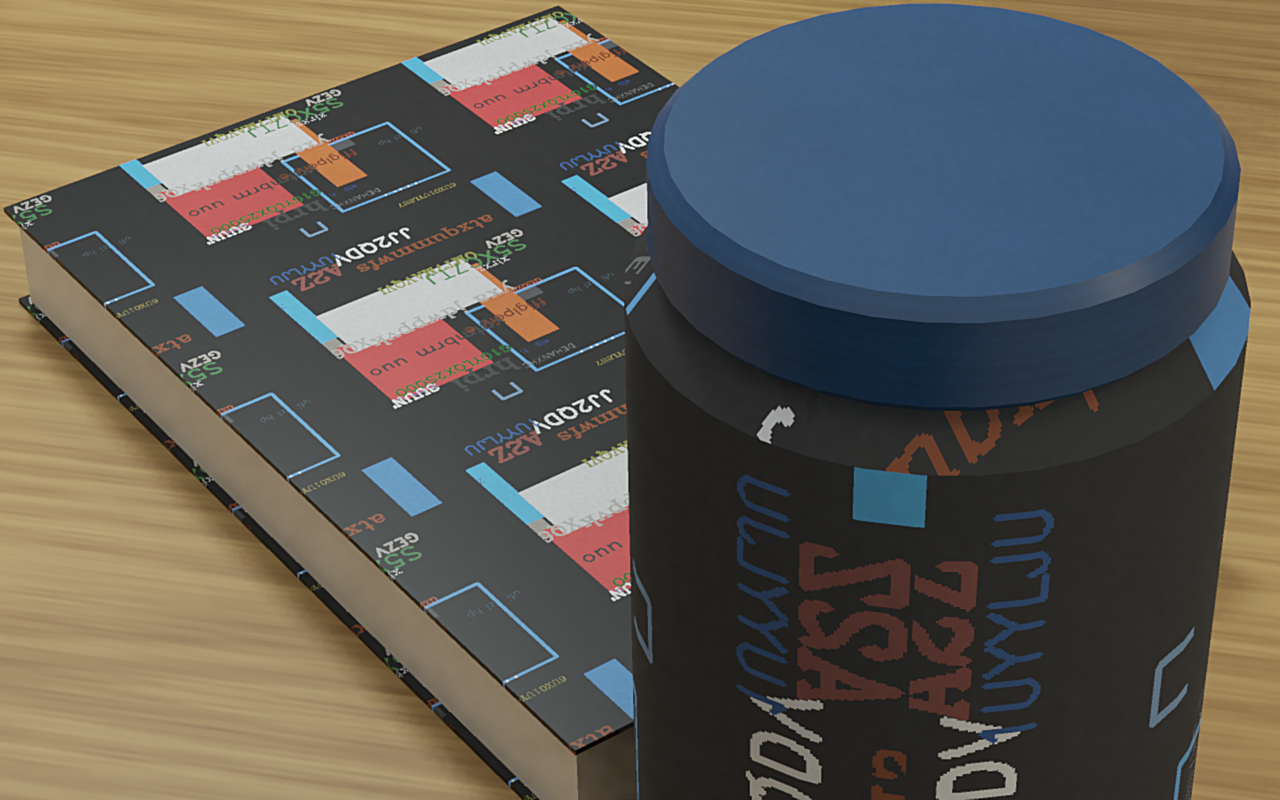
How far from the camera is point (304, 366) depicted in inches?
19.51

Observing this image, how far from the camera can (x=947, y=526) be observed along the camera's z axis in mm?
335

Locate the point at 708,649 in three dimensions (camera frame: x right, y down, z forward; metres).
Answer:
(0.008, 0.029, 0.361)

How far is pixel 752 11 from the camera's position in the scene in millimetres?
628

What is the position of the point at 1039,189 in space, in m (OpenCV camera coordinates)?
(0.044, -0.023, 0.340)

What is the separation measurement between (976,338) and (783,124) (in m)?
0.04

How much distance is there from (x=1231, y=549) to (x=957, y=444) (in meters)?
0.17

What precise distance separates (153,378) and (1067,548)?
0.21 meters

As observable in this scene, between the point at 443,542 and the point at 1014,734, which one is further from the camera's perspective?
the point at 443,542

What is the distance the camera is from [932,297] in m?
0.32

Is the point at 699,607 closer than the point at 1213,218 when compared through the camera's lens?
No

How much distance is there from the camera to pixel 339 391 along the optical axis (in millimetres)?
490

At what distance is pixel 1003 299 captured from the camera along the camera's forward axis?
32.3 centimetres

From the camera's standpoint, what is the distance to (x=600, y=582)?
45.0 centimetres

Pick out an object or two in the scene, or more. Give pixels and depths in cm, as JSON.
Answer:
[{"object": "jar", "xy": [930, 414], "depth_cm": 33.2}]

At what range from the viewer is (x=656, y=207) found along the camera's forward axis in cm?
34.4

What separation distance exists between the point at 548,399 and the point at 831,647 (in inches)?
5.74

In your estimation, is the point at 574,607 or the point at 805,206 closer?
the point at 805,206
